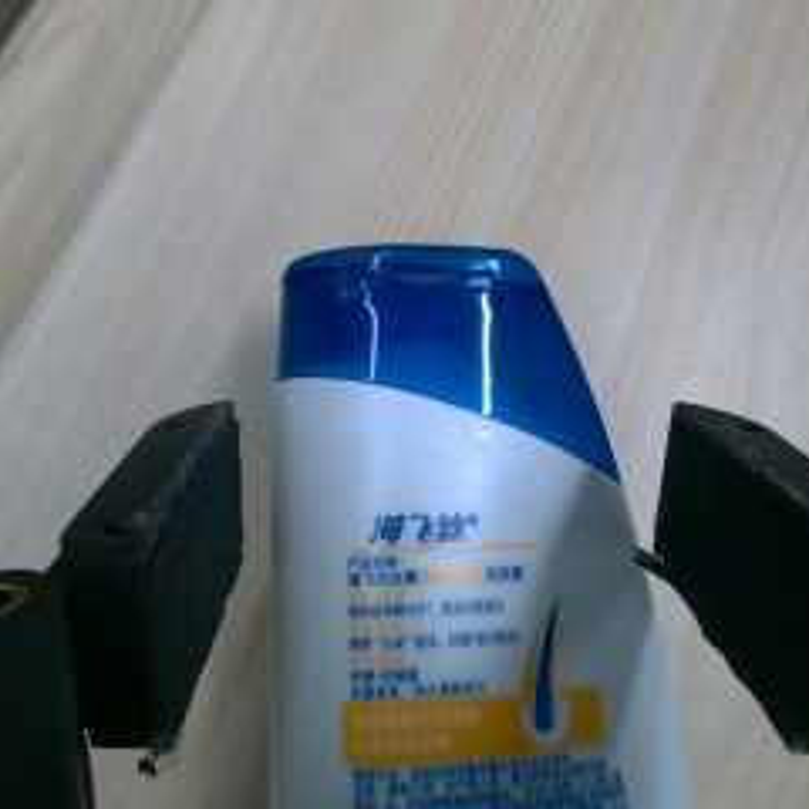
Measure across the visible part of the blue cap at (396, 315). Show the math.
True span ≈ 4.6 cm
Opposite edges: (286, 282), (582, 372)
Span in the image = √((582 − 286)² + (372 − 282)²) = 309 px
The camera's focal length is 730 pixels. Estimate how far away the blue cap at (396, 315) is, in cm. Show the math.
Depth = focal length × true span / span in the image = 730 × 4.6 / 309 = 10.9 cm
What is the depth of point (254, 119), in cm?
15.0
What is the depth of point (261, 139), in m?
0.149
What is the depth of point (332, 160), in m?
0.149
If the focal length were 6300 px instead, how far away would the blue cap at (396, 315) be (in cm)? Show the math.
Depth = focal length × true span / span in the image = 6300 × 4.6 / 309 = 93.8 cm
